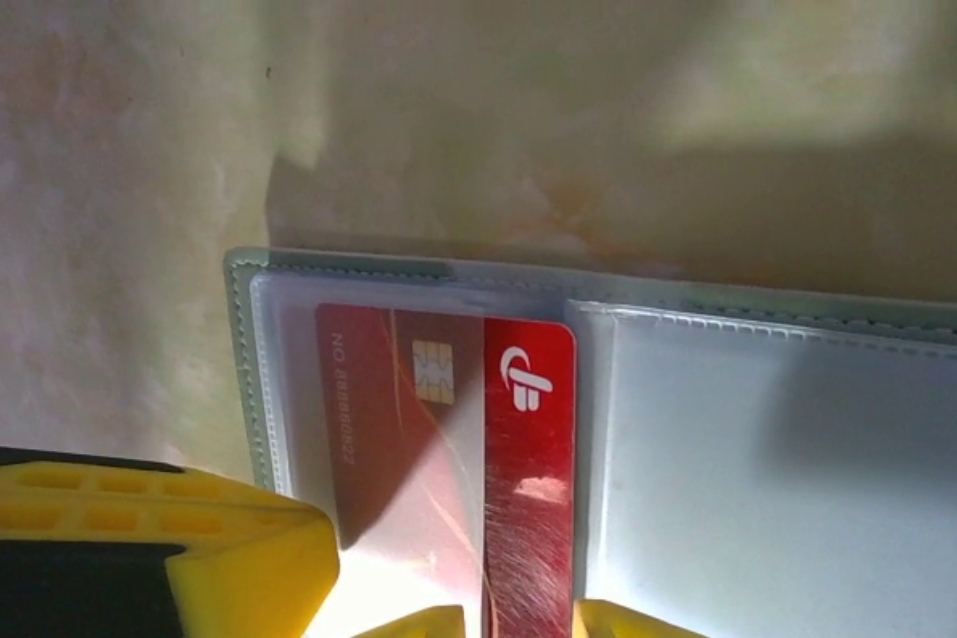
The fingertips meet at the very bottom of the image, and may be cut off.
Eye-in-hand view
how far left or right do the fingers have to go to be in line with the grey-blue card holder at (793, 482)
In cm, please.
right: 3.7
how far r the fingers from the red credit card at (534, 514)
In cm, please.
2.1
